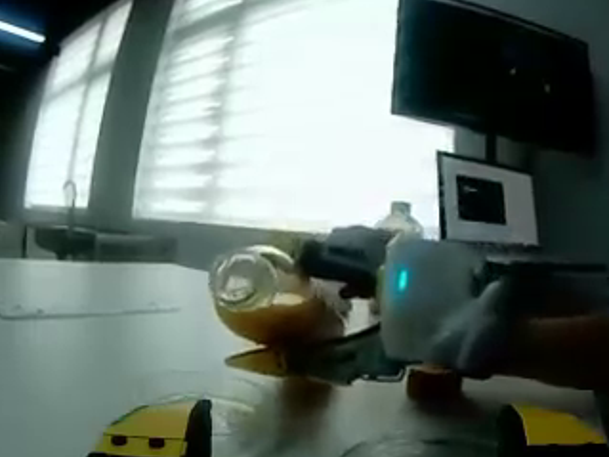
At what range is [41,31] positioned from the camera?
125.54 inches

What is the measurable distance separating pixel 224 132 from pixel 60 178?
2.033 m

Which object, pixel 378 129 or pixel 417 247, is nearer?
pixel 417 247

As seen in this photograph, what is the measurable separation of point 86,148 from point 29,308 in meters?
2.762

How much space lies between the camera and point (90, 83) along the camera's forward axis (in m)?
2.909

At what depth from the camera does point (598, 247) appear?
0.974 metres

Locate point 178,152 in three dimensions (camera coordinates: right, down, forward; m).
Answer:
(-0.690, -0.415, 2.110)

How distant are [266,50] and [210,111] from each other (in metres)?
0.425

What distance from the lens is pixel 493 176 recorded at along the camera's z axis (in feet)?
3.384

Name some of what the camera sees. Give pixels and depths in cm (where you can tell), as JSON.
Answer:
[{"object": "clear Petri dish", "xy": [237, 431]}, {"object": "dark monitor", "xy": [495, 71], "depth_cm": 92.7}]

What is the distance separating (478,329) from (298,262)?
0.505 ft

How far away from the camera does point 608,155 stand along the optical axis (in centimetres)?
97.0

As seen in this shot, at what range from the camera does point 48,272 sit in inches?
30.65

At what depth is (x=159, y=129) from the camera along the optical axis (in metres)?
2.236

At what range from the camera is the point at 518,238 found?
101.6 centimetres

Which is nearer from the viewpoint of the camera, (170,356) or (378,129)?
(170,356)

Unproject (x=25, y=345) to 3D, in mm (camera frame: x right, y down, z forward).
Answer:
(-299, 119, 341)

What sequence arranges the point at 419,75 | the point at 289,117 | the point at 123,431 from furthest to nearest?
the point at 289,117 > the point at 419,75 > the point at 123,431
